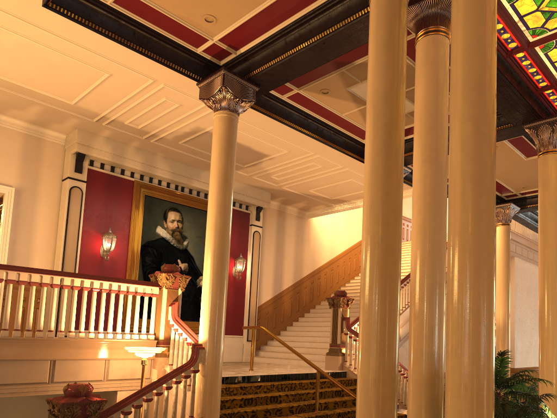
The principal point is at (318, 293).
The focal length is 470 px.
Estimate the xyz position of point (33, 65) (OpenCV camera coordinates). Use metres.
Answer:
(-4.46, -3.57, 7.39)

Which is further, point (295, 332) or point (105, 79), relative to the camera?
point (295, 332)

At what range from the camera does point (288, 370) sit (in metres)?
9.88

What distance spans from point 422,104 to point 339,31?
1732 mm

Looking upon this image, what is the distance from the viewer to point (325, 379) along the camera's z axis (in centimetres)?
972

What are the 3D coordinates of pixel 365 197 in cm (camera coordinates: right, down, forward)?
(43, -85, 417)

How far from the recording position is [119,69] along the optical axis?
24.4ft

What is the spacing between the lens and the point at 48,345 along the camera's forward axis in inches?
242

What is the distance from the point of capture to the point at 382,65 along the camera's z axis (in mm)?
4189

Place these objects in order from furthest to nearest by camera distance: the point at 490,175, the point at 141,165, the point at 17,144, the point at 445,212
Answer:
the point at 141,165
the point at 17,144
the point at 445,212
the point at 490,175

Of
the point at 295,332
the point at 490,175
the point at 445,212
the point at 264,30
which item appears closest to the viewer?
the point at 490,175

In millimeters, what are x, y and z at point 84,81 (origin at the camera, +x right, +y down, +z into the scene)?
(-3884, -3505, 7826)

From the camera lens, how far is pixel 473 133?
139 inches

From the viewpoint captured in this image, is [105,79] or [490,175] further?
[105,79]

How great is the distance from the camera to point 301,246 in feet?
49.9

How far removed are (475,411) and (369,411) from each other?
0.89 meters

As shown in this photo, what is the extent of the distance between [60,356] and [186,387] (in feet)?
5.65

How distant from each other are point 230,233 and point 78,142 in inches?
202

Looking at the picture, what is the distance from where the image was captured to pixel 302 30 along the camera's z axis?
606 centimetres

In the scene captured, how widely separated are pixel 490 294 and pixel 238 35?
16.7ft

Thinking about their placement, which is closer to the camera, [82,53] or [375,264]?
[375,264]

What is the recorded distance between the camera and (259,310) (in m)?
13.8

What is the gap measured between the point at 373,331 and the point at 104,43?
6012 millimetres
